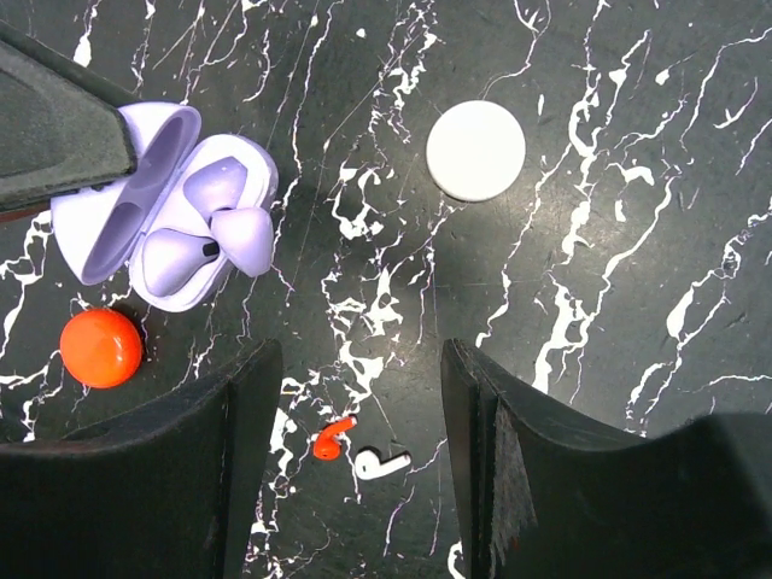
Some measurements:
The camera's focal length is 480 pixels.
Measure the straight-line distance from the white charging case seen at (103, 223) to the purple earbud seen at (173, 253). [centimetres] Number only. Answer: 1.6
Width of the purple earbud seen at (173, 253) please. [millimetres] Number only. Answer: 15
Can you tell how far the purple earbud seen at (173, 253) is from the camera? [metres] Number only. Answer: 0.111
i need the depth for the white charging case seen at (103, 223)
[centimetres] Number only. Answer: 9.9
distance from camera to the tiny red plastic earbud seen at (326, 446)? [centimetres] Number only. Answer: 28.3
